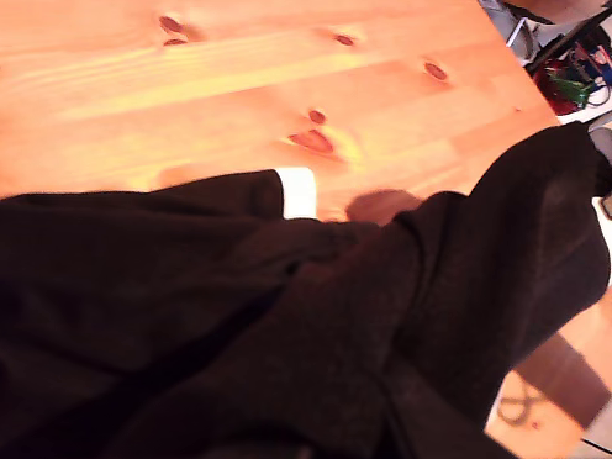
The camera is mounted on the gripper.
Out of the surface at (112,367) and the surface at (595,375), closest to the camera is the surface at (112,367).
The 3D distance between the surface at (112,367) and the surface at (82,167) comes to 14 cm.
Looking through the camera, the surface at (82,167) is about 36 cm away.
